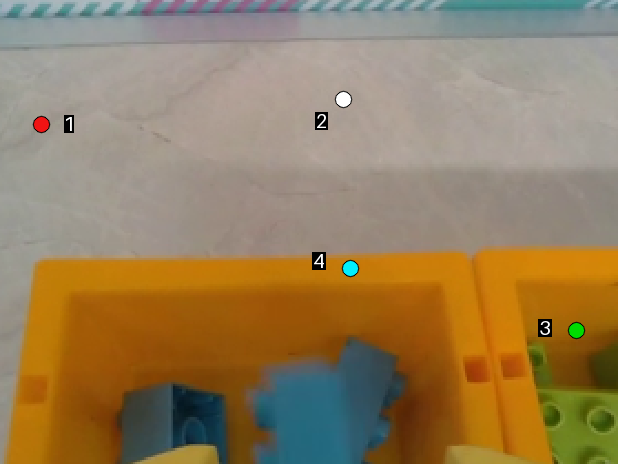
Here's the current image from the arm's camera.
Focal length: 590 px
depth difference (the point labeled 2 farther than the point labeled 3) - 0.089m
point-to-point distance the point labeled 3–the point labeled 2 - 0.153m
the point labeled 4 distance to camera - 0.162m
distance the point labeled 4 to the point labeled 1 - 0.181m
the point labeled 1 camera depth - 0.270m
